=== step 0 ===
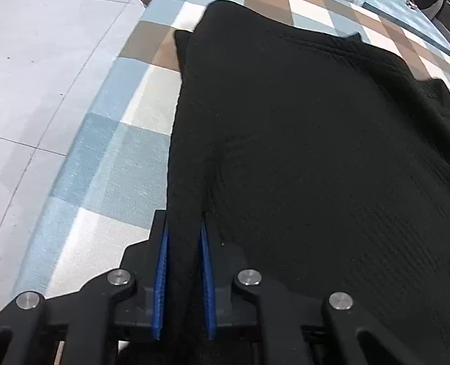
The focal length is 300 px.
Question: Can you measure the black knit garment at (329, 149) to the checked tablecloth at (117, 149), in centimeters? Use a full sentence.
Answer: The 3D distance between the black knit garment at (329, 149) and the checked tablecloth at (117, 149) comes to 14.9 cm.

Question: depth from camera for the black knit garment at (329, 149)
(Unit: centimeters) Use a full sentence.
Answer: The depth of the black knit garment at (329, 149) is 20.6 cm.

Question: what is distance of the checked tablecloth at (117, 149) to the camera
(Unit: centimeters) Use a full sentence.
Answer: The camera sees the checked tablecloth at (117, 149) at a depth of 19.0 cm.

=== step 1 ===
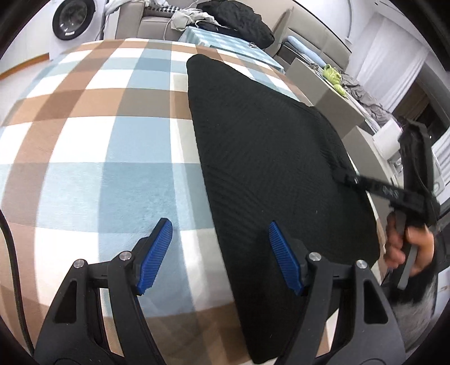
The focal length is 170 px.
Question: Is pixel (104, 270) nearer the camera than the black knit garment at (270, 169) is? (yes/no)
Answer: Yes.

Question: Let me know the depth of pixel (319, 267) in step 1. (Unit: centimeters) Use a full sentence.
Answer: From where the picture was taken, pixel (319, 267) in step 1 is about 6.3 cm away.

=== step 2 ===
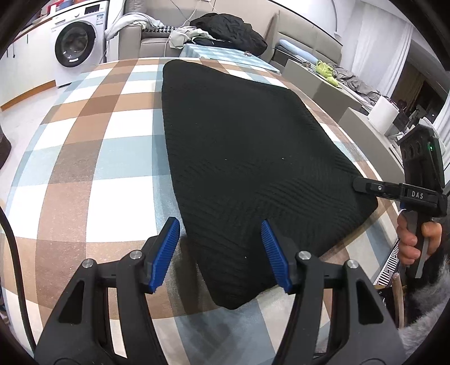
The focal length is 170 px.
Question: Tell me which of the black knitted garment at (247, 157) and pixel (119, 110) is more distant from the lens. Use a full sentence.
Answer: Of the black knitted garment at (247, 157) and pixel (119, 110), the camera is farther from pixel (119, 110).

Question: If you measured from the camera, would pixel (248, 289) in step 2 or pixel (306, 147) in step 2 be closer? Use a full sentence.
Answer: Of pixel (248, 289) in step 2 and pixel (306, 147) in step 2, the one in front from the camera's view is pixel (248, 289) in step 2.

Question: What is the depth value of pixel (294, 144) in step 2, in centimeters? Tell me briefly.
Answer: The depth of pixel (294, 144) in step 2 is 24.6 cm.

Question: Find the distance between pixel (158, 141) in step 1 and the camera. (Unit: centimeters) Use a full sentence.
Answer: The distance between the lens and pixel (158, 141) in step 1 is 19.4 cm.

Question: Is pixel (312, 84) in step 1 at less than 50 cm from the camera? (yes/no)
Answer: No.

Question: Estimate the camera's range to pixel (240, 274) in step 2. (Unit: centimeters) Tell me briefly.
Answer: The camera depth at pixel (240, 274) in step 2 is 11.6 cm.

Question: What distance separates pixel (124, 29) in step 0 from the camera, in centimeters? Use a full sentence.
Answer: The estimated depth of pixel (124, 29) in step 0 from the camera is 107.6 cm.

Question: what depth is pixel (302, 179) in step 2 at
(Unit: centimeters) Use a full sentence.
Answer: The camera is separated from pixel (302, 179) in step 2 by 19.8 cm.

